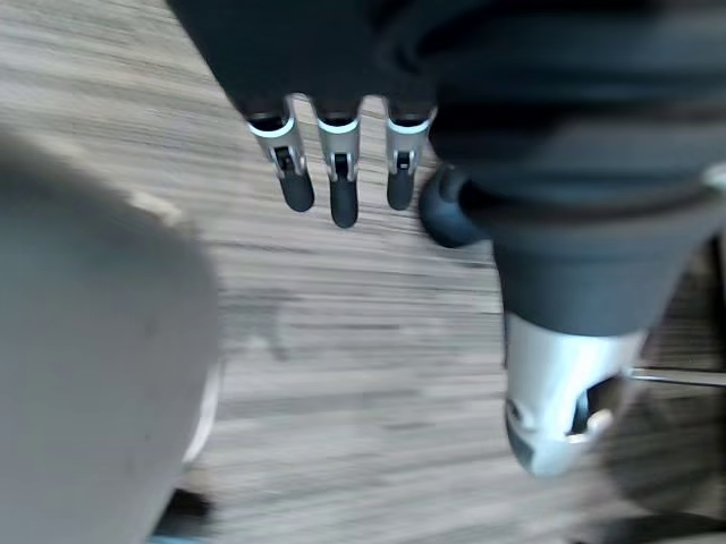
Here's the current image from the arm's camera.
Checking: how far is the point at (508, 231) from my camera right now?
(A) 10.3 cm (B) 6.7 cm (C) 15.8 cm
B
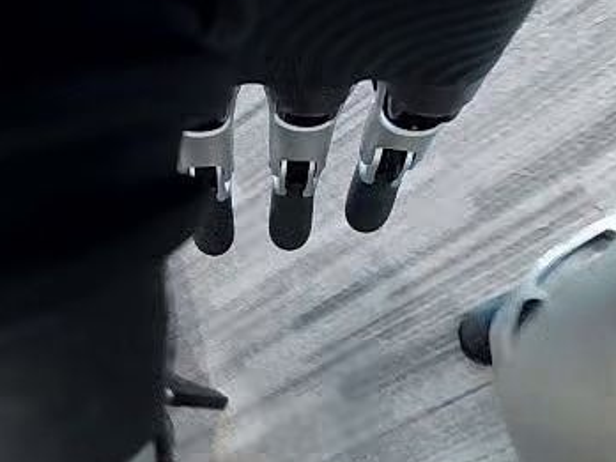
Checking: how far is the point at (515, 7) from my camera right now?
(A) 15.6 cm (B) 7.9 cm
B
